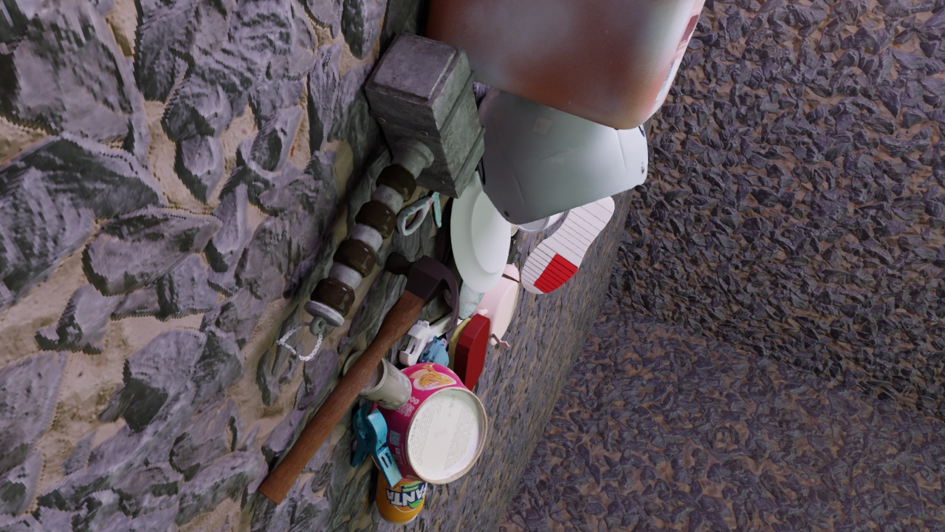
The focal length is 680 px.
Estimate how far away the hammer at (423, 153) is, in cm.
67.1
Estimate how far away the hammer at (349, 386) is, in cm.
77.0
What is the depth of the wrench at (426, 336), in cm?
109.2
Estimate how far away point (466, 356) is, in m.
1.13
